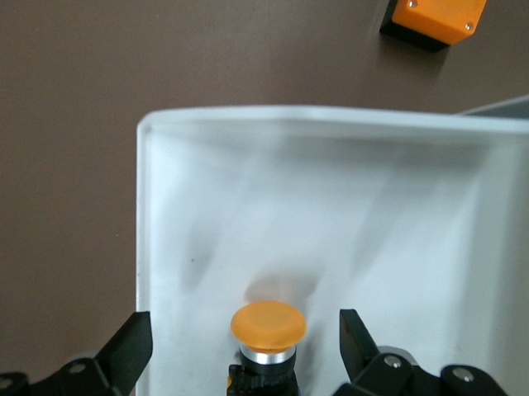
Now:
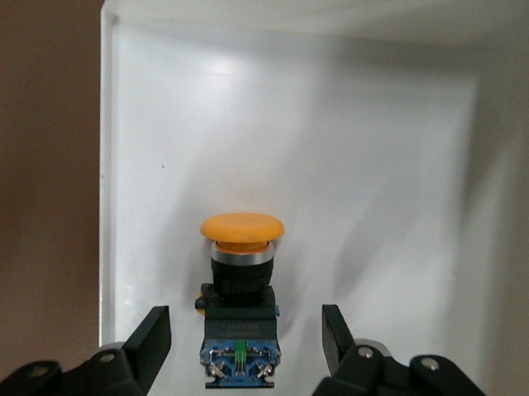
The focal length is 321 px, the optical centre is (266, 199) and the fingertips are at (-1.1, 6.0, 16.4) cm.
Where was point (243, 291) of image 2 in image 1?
[271, 384]
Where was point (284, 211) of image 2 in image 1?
[304, 299]
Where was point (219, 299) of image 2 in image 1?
[248, 392]
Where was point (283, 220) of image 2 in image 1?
[303, 310]
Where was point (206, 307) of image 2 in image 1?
[236, 395]
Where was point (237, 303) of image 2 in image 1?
[264, 394]
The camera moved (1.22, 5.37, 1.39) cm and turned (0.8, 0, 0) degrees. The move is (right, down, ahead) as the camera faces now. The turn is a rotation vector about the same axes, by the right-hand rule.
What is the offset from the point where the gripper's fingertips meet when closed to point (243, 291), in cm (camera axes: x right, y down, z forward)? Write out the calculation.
Match in image 1: (271, 384)
Lens distortion: small
Corrected for the turn = (271, 384) rotated by (-0.8, 0, 0) degrees = (271, 390)
Shift in y = 390 - 291 = 99 px
Pixels from centre = 390 - 199 = 191 px
Depth = (focal length · move down - pixels from centre · move ahead) / shift = (321 · 5.37 - 191 · 1.39) / 99 = (1723.77 - 265.49) / 99 = 1458.28 / 99 = 14.7 cm
Right of the camera = (x - centre x) · depth / focal length = (243 - 266) · 14.7 / 321 = -1.1 cm
Down from the camera = (y - centre y) · depth / focal length = (291 - 199) · 14.7 / 321 = 4.2 cm
Offset = (right, down, depth) - fingertips = (-1.1, 4.2, 14.7) - (-1.1, 6.0, 16.4) = (0.0, -1.8, -1.7) cm
Between the fingers? no
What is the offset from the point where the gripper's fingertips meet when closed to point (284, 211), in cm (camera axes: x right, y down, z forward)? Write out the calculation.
Match in image 1: (304, 299)
Lens distortion: small
Corrected for the turn = (304, 299) rotated by (-0.8, 0, 0) degrees = (304, 304)
Shift in y = 304 - 211 = 93 px
Pixels from centre = 304 - 199 = 105 px
Depth = (focal length · move down - pixels from centre · move ahead) / shift = (321 · 5.37 - 105 · 1.39) / 93 = (1723.77 - 145.95) / 93 = 1577.82 / 93 = 17.0 cm
Right of the camera = (x - centre x) · depth / focal length = (284 - 266) · 17.0 / 321 = 1.0 cm
Down from the camera = (y - centre y) · depth / focal length = (211 - 199) · 17.0 / 321 = 0.6 cm
Offset = (right, down, depth) - fingertips = (1.0, 0.6, 17.0) - (-1.1, 6.0, 16.4) = (2.1, -5.4, 0.6) cm
Between the fingers? no
